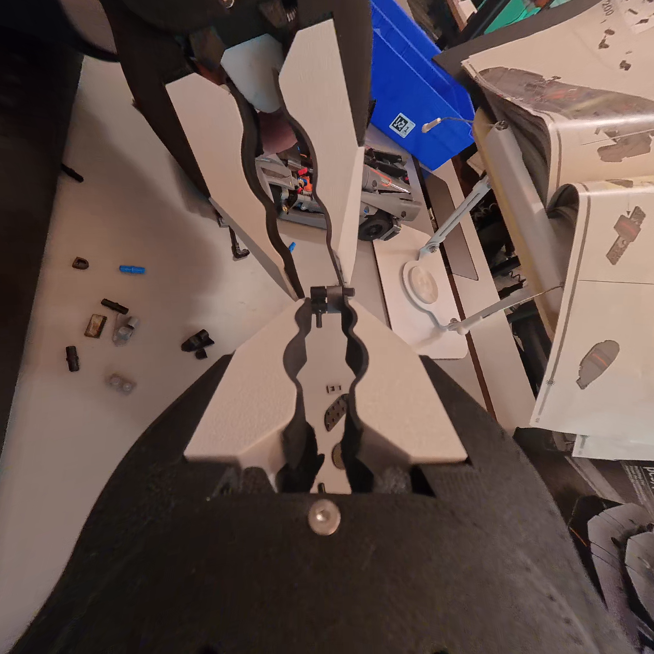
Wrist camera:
Seen from the camera, the partly built grey car at (385, 198) lies further off than the open booklet at (601, 283) by about 13.1 centimeters.
Of the spot at pixel (52, 583) and the blue bin at (414, 81), the camera is closer to the spot at pixel (52, 583).
The partly built grey car at (385, 198) and the open booklet at (601, 283) sit about 22.8 centimeters from each other.
Looking through the camera, the spot at pixel (538, 457) is about 37.0 centimeters away.
The blue bin at (414, 81) and the spot at pixel (54, 318) are 57.2 centimeters apart.
The distance separating the spot at pixel (52, 583) and the spot at pixel (538, 457) is roughly 48.8 centimeters.
